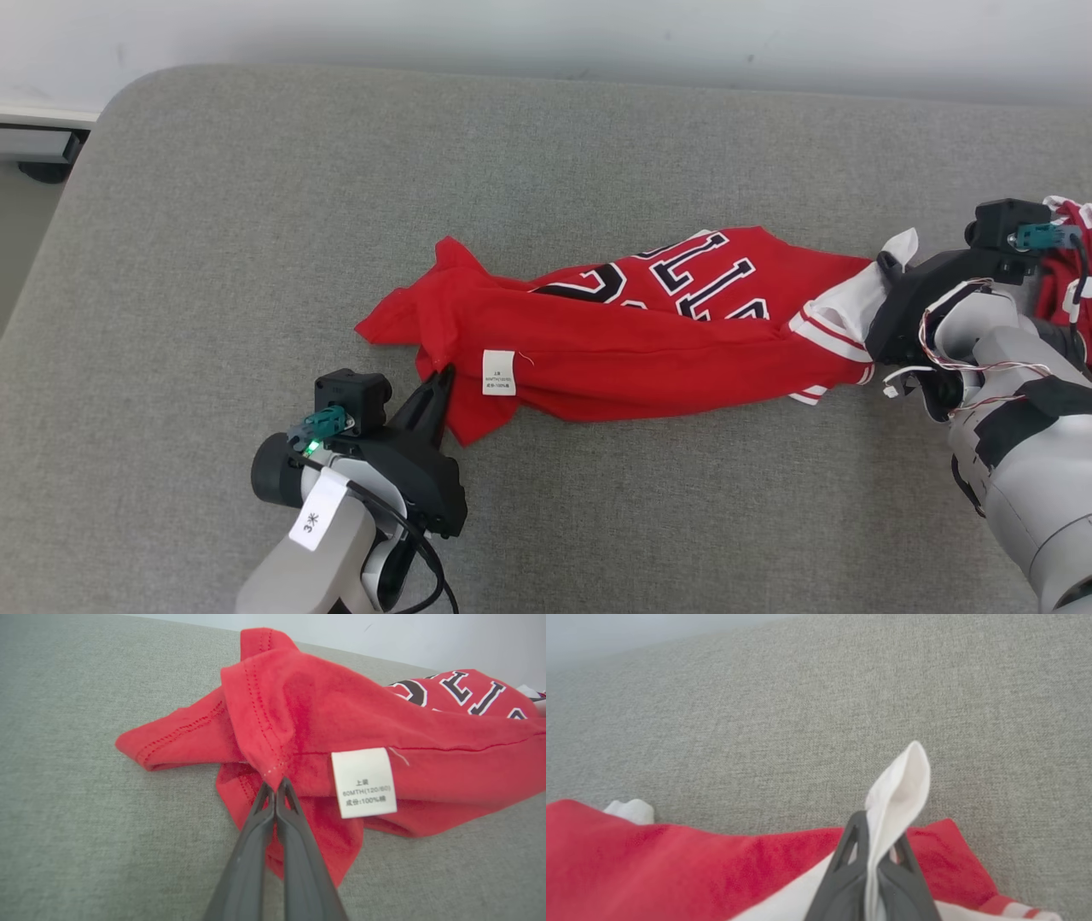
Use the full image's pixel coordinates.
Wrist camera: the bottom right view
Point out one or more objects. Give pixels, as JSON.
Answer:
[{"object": "garment", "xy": [899, 785]}]

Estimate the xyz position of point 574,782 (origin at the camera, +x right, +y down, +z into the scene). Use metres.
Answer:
(-0.131, 0.009, 0.206)

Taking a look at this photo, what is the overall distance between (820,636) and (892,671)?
64 mm

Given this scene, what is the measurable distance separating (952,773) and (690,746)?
134 mm

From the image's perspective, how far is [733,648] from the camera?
0.240 metres

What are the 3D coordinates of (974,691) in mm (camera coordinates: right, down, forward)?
(72, -35, 147)

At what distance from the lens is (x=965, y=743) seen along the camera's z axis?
0.440 feet

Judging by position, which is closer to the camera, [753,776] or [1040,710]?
[1040,710]

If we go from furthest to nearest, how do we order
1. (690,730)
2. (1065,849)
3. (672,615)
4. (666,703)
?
(672,615) > (666,703) > (690,730) > (1065,849)

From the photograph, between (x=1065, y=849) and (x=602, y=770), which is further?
(x=602, y=770)

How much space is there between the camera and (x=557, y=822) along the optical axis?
127 mm

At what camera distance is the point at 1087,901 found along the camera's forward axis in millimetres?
90

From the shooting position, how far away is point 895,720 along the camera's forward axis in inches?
6.04

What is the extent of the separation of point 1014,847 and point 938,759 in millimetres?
46

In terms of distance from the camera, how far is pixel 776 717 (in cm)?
18.1

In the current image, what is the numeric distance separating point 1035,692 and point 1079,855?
0.075 meters

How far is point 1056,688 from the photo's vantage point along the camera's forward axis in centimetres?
13.3

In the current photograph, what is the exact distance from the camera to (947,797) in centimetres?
12.5
